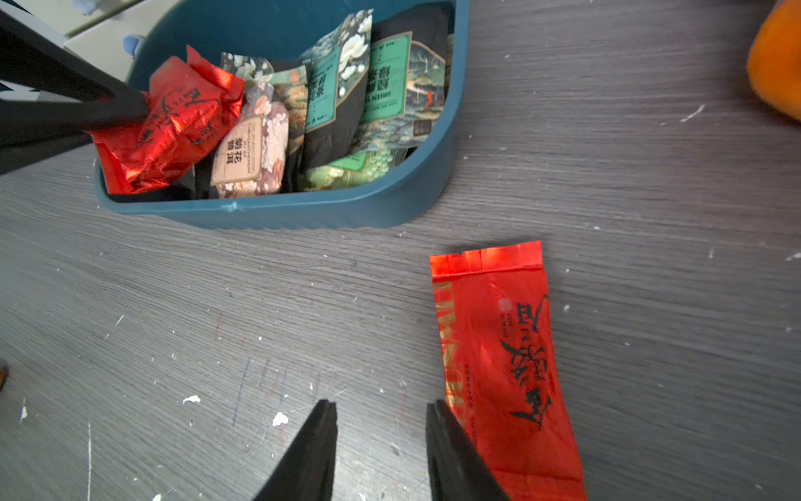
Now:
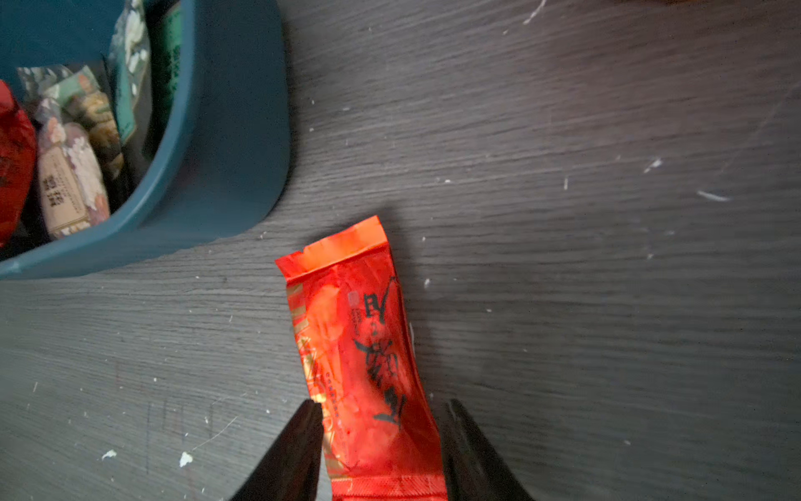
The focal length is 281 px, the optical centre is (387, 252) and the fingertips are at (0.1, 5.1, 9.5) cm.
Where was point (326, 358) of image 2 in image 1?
[468, 350]
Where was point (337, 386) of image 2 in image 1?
[476, 378]
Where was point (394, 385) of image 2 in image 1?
[540, 387]
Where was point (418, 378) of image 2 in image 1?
[558, 387]
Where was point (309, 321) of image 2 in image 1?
[456, 315]
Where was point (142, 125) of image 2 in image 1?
[345, 121]
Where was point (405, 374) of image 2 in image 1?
[549, 381]
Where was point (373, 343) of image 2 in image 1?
[521, 347]
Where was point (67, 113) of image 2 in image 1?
[277, 95]
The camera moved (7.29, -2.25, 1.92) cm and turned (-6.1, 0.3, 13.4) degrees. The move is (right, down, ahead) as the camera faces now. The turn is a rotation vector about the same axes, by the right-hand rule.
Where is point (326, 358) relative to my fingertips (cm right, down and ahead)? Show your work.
Match in image 1: (468, 350)
Lens distortion: small
With the camera's turn undone = (468, 350) rotated by (6.1, -0.3, -13.4) degrees = (481, 297)
Parallax in x = 481 - 326 = 155 px
Pixels from centre = 481 - 387 = 94 px
Depth = (focal length · move right - pixels from centre · move ahead) / parallax = (281 · 7.29 - 94 · 1.92) / 155 = (2048.49 - 180.48) / 155 = 1868.01 / 155 = 12.1 cm
Right of the camera ≈ -2.6 cm
Down from the camera ≈ 4.2 cm
From the fingertips = (right, down, depth) - fingertips = (-2.6, 4.2, 12.1) - (0.1, 5.1, 9.5) = (-2.7, -0.9, 2.6) cm
Is that point where the fingertips would close? no
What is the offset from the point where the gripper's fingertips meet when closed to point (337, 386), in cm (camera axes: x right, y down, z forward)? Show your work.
Match in image 1: (476, 378)
Lens distortion: small
With the camera's turn undone = (476, 378) rotated by (6.1, -0.3, -13.4) degrees = (494, 321)
Parallax in x = 494 - 337 = 157 px
Pixels from centre = 494 - 387 = 107 px
Depth = (focal length · move right - pixels from centre · move ahead) / parallax = (281 · 7.29 - 107 · 1.92) / 157 = (2048.49 - 205.44) / 157 = 1843.05 / 157 = 11.7 cm
Right of the camera ≈ -2.1 cm
Down from the camera ≈ 5.2 cm
From the fingertips = (right, down, depth) - fingertips = (-2.1, 5.2, 11.7) - (0.1, 5.1, 9.5) = (-2.2, 0.1, 2.2) cm
Is that point where the fingertips would close? no
